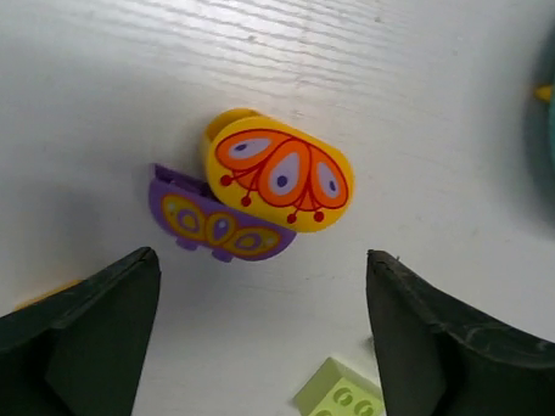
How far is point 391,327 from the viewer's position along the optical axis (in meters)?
0.116

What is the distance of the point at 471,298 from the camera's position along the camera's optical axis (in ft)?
0.902

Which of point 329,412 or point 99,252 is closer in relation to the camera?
point 99,252

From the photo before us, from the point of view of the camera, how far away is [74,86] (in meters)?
0.193

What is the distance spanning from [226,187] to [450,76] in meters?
0.126

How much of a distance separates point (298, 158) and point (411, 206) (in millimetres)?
84

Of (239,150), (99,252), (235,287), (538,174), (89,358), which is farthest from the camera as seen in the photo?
(538,174)

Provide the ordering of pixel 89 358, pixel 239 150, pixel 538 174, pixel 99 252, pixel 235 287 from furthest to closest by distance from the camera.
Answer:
pixel 538 174, pixel 235 287, pixel 99 252, pixel 239 150, pixel 89 358

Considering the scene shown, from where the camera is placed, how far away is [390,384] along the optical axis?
4.60 inches

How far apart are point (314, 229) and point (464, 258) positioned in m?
0.110

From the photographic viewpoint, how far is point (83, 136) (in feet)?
0.656

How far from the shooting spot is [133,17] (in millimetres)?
191

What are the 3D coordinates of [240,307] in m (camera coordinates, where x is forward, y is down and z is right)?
(0.241, 0.050, -0.019)

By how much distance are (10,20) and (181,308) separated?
0.470 feet

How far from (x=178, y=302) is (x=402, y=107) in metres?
0.144

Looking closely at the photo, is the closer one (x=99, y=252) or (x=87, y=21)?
(x=87, y=21)

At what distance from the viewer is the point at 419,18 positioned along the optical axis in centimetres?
21.9

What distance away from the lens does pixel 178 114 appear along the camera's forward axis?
0.206m

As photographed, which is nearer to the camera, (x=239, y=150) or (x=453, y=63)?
(x=239, y=150)

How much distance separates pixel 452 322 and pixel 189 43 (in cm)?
15.9

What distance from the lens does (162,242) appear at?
0.726ft

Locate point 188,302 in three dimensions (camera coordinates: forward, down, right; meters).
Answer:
(0.233, 0.046, -0.044)

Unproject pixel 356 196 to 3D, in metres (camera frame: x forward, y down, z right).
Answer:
(0.238, -0.006, 0.039)
